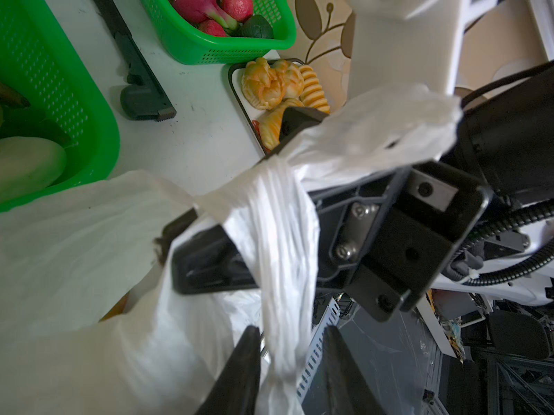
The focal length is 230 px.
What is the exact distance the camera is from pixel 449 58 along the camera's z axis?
67 millimetres

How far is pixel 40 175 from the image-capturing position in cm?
23.6

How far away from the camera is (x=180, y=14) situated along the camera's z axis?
1.203 ft

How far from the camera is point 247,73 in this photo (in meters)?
0.437

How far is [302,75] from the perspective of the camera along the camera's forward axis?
1.714 feet

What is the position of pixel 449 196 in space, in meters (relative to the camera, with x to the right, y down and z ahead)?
(0.066, -0.004, 0.084)

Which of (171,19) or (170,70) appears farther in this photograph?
(170,70)

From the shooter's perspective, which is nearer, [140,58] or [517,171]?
[517,171]

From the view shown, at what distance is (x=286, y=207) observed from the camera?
2.55 inches

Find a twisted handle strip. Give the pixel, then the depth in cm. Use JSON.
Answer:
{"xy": [281, 273], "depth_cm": 6.8}

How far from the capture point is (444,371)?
0.677m

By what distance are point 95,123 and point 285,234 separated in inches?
9.83

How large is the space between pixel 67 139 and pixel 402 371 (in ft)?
2.500

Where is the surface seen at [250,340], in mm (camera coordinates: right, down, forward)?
(-9, 44, 83)

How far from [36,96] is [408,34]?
0.361m

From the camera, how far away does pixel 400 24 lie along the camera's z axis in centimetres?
7.1

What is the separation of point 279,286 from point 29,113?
1.125 feet

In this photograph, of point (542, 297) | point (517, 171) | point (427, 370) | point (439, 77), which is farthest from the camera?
point (427, 370)
